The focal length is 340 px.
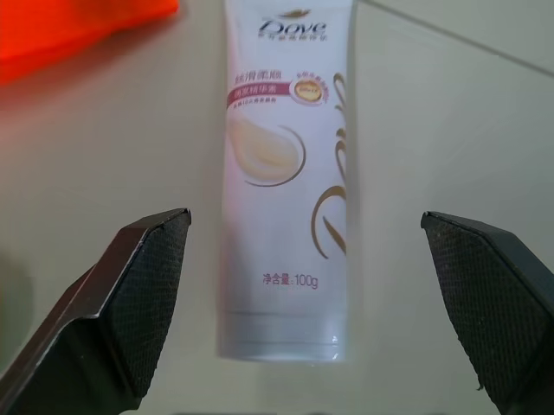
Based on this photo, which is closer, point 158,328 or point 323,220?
point 158,328

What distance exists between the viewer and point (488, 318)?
0.070m

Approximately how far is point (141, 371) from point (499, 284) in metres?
0.073

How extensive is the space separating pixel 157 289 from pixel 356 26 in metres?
0.163

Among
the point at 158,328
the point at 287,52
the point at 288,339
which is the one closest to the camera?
the point at 158,328

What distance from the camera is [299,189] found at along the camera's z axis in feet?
0.400

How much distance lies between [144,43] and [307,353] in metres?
0.157

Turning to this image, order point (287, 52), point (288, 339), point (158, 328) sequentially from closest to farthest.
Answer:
point (158, 328)
point (288, 339)
point (287, 52)

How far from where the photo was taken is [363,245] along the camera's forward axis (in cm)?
13.6

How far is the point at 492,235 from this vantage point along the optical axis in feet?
0.243

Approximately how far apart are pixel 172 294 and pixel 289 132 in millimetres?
75

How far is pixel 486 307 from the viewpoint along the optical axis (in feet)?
0.233

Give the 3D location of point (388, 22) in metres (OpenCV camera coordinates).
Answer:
(0.060, -0.096, 0.176)

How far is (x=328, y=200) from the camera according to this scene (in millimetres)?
124

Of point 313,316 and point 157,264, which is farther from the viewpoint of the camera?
point 313,316

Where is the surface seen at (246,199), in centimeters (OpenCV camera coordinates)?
(-1.0, -0.3, 12.3)

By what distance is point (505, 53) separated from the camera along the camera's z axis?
17.7cm

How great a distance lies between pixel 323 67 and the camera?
14.6cm

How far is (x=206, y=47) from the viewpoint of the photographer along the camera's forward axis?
0.543 feet

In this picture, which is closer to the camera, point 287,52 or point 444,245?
point 444,245

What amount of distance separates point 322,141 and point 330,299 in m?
0.059

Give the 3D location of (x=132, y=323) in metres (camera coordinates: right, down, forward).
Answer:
(-0.027, 0.022, 0.064)
